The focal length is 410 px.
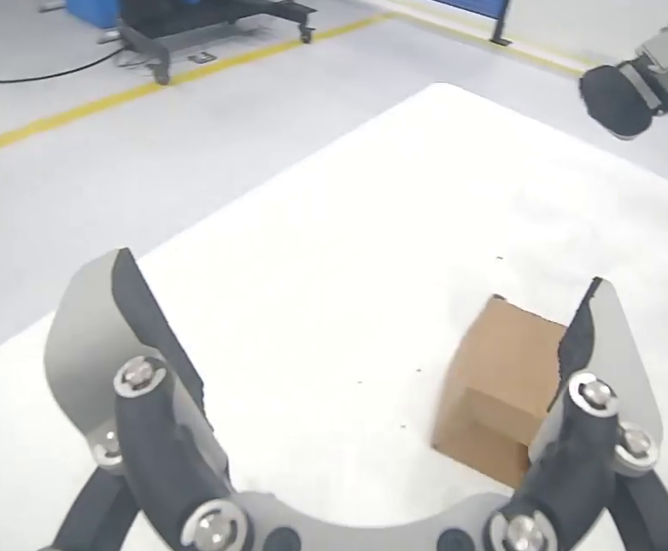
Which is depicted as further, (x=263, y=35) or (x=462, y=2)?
(x=462, y=2)

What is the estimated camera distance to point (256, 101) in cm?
186.0

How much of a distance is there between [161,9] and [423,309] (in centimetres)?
230.6

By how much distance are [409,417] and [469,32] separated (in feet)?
10.757

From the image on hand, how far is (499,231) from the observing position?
0.442 metres

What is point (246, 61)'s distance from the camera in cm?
216.0

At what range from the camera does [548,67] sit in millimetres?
2525

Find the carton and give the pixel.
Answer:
[504, 382]

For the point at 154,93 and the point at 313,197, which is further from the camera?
the point at 154,93

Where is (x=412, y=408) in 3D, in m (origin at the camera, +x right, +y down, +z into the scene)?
(0.058, 0.099, 0.301)

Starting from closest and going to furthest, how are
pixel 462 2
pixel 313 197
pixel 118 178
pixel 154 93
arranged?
1. pixel 313 197
2. pixel 118 178
3. pixel 154 93
4. pixel 462 2

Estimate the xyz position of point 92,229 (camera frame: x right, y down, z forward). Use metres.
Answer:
(-0.709, -0.136, 1.249)

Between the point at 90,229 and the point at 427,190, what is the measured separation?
1130 mm

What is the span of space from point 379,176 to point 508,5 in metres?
2.876

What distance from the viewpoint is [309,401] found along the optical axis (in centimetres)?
29.9

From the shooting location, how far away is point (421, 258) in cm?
40.4

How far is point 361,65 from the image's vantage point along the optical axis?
224.9 centimetres

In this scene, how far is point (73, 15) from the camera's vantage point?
8.157 feet
